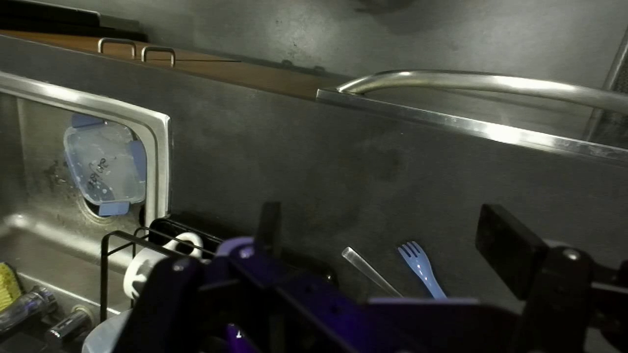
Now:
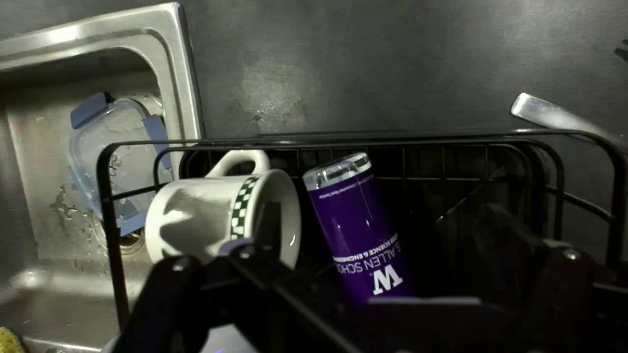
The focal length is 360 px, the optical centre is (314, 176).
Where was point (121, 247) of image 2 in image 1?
[97, 217]
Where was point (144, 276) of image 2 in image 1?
[111, 243]
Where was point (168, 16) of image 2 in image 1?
[160, 123]
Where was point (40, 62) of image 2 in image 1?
[61, 107]
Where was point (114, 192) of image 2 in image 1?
[98, 183]
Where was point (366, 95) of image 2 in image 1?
hidden
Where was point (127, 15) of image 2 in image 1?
[132, 108]
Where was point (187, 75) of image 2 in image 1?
[166, 161]
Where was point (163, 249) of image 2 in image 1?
[131, 293]
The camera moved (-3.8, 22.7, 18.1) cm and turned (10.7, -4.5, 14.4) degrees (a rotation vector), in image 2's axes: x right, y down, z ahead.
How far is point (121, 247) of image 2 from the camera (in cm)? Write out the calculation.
Same point in image 1: (97, 217)
Lens distortion: small
With the camera's turn undone = (97, 217) rotated by (-10.7, 4.5, -14.4) degrees = (149, 334)
Shift in y = 334 - 247 = 87 px
Pixels from centre = 334 - 176 = 158 px
Depth = (focal length * move down - pixels from centre * move ahead) / shift = (360 * 22.7 - 158 * 18.1) / 87 = (8172 - 2859.8) / 87 = 5312.2 / 87 = 61.1 cm
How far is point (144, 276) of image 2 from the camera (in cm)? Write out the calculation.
Same point in image 1: (111, 243)
Lens distortion: small
With the camera's turn undone = (111, 243) rotated by (-10.7, 4.5, -14.4) degrees = (166, 359)
Shift in y = 359 - 276 = 83 px
Pixels from centre = 359 - 176 = 183 px
Depth = (focal length * move down - pixels from centre * move ahead) / shift = (360 * 22.7 - 183 * 18.1) / 83 = (8172 - 3312.3) / 83 = 4859.7 / 83 = 58.6 cm
